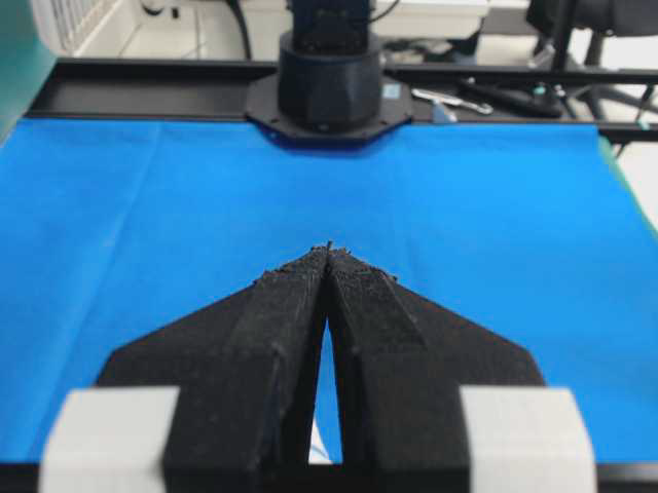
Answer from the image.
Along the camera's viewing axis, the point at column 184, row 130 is 780 mm out.
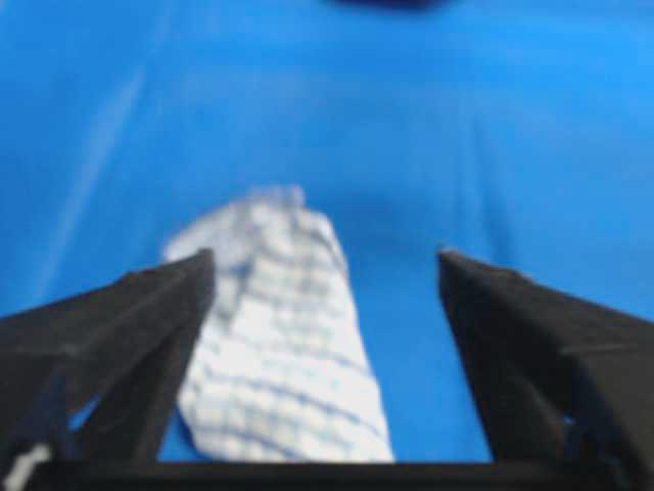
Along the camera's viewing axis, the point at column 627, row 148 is 520 mm out.
